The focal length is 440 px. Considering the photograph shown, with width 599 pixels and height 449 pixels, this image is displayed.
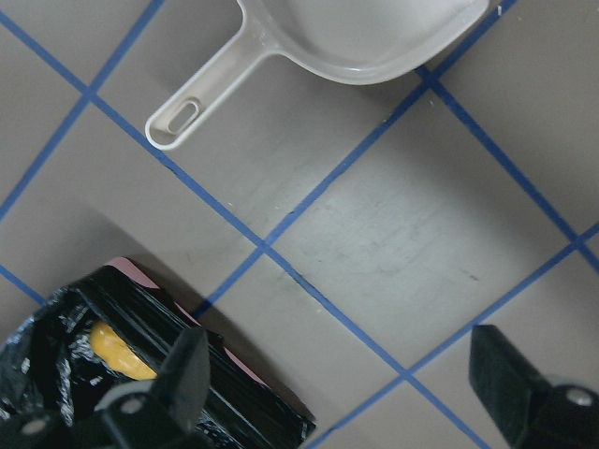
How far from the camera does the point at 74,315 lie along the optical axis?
45.4 cm

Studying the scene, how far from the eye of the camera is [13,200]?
49.0 centimetres

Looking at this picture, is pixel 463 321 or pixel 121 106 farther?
pixel 463 321

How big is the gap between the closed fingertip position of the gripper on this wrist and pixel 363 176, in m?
0.314

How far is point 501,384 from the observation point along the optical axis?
4.71 inches

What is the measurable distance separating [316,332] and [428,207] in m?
0.196

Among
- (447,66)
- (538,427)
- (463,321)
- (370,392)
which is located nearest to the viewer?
(538,427)

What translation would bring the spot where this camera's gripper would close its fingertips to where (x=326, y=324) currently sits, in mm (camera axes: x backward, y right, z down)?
(-356, 11, 80)

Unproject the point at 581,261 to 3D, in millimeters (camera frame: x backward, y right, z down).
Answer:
(-471, 296, 41)

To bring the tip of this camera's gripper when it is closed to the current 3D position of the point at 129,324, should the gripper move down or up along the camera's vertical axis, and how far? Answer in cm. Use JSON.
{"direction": "down", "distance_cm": 6.3}

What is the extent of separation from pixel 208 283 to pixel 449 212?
28.1cm

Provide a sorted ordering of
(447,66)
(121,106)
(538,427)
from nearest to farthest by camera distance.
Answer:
(538,427), (447,66), (121,106)

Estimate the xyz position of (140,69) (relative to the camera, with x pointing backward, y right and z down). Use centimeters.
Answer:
(-43.6, -16.6, -15.4)

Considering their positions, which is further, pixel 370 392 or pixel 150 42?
pixel 370 392

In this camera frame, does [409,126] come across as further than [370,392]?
No

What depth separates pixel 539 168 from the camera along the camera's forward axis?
0.443 metres

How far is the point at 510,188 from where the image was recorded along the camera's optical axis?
451 mm

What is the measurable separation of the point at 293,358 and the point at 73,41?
41.9 centimetres

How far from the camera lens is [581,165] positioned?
0.439m

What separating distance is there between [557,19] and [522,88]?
2.56 inches

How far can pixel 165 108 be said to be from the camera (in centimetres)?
36.3

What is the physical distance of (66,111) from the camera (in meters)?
0.454

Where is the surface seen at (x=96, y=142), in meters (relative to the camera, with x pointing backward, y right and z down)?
(-0.463, -0.222, -0.086)

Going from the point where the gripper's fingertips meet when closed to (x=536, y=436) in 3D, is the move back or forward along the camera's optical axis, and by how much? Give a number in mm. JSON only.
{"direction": "back", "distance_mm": 81}

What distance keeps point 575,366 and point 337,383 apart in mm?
281

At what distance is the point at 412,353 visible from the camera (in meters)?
0.521

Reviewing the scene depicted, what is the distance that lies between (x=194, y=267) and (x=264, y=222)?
0.101 meters
